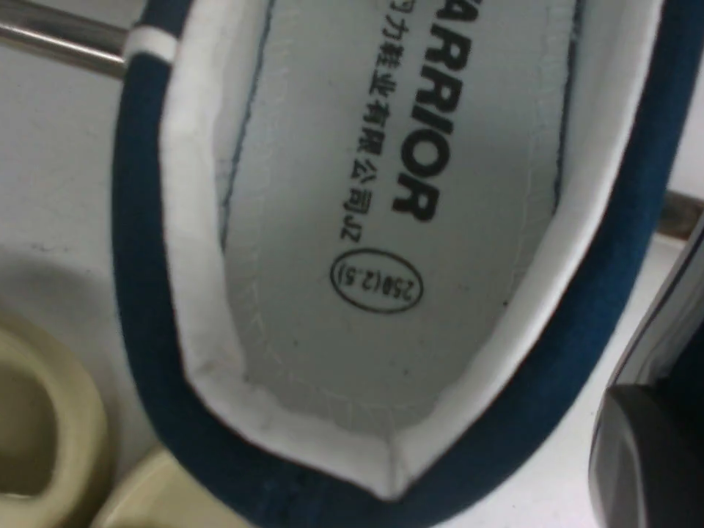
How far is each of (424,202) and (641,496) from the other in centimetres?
5.8

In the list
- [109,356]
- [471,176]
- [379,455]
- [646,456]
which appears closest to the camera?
[379,455]

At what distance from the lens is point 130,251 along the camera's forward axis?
0.232 ft

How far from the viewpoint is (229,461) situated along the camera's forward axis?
0.063 metres

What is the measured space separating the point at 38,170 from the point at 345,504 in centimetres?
20.3

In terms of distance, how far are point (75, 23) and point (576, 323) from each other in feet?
0.448

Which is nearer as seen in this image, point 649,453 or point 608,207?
point 608,207

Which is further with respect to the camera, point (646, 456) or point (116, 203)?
point (646, 456)

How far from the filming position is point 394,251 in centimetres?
11.6

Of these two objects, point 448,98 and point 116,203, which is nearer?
point 116,203

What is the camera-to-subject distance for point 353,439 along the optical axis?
64mm

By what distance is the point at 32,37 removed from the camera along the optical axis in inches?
6.13

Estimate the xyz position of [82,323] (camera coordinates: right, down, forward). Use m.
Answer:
(-0.087, 0.019, 0.221)

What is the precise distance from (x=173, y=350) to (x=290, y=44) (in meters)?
0.073

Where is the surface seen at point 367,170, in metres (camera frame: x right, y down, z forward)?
(0.003, -0.017, 0.119)

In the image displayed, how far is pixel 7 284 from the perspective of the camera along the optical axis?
0.735 feet

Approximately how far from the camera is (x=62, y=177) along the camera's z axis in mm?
226

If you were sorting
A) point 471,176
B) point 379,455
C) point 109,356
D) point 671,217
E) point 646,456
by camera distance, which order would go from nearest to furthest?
point 379,455 → point 646,456 → point 471,176 → point 671,217 → point 109,356

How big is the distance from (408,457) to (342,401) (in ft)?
0.151

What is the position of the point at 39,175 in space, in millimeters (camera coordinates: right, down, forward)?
(-104, -29, 227)

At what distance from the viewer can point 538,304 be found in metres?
0.070

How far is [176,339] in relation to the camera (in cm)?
6.7

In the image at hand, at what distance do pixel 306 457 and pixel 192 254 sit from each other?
0.95 inches
